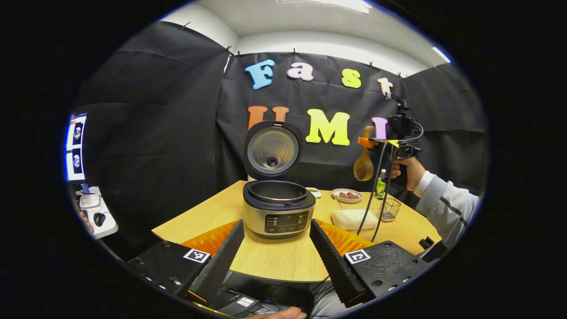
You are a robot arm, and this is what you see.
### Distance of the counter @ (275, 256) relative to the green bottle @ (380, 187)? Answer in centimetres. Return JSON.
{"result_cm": 80.3}

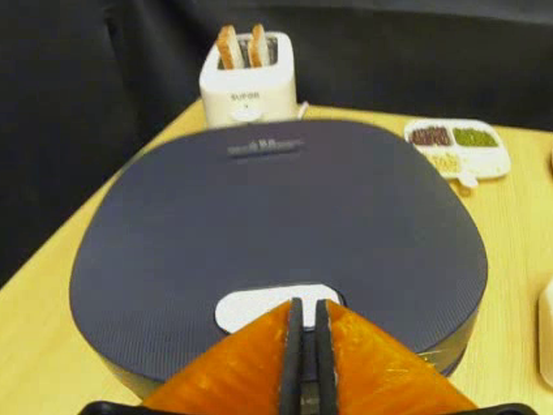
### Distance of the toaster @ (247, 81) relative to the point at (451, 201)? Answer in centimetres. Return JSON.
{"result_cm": 35.5}

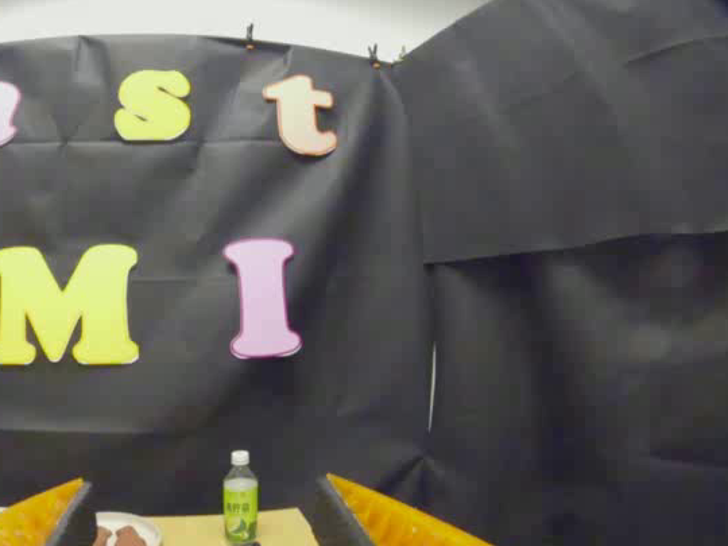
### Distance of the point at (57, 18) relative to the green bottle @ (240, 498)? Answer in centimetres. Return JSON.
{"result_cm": 147.8}

